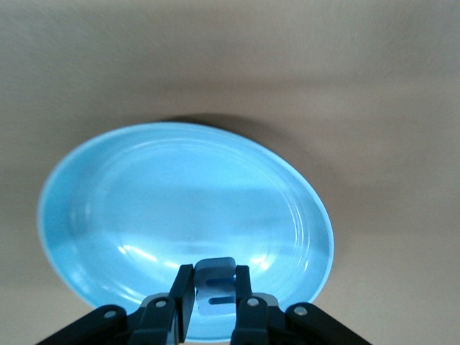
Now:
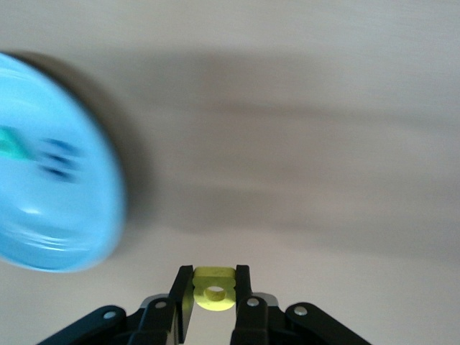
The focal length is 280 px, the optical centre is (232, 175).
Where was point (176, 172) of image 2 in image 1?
[380, 228]
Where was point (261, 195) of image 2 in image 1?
out of view
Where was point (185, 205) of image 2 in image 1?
[379, 258]
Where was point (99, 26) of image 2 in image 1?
[333, 84]
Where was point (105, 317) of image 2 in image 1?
on the gripper
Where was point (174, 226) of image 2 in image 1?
[358, 277]
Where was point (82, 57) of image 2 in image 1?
[298, 119]
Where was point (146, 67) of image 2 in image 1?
[382, 126]
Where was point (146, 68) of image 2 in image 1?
[380, 127]
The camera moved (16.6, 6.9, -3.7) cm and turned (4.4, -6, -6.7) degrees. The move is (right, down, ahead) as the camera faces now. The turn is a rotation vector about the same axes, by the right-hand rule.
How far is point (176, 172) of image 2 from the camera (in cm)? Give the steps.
In image 1: (380, 228)
Lens distortion: small
Corrected for the turn = (380, 228) rotated by (-4.4, 6, 6.7) degrees = (414, 275)
Shift in x = 414 − 176 = 238 px
Pixels from centre = 414 − 232 = 182 px
Depth = (focal length × move right − pixels from centre × move ahead) ÷ shift = (280 × 16.6 − 182 × (-3.7)) ÷ 238 = (4648 − (-673.4)) ÷ 238 = 5321.4 ÷ 238 = 22.4 cm
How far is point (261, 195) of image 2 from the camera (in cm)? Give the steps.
In image 1: out of view, so can't triangulate
Depth ≈ 21.6 cm
